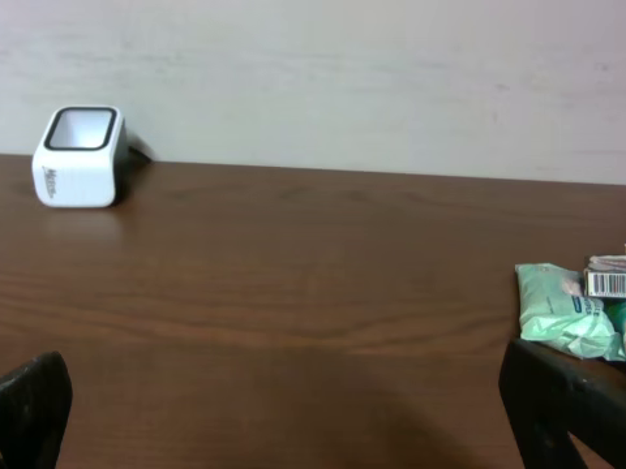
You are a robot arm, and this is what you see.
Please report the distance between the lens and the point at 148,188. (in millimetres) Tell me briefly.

From the lens, the point at 148,188 is about 523 mm away.

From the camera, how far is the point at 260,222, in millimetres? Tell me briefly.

From the lens, the point at 260,222 is about 479 mm away.

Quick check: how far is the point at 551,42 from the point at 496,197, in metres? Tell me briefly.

The point at 496,197 lies at a distance from the point at 551,42 of about 0.194 m.

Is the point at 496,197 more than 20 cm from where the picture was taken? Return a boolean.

True

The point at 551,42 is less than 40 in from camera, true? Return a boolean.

True

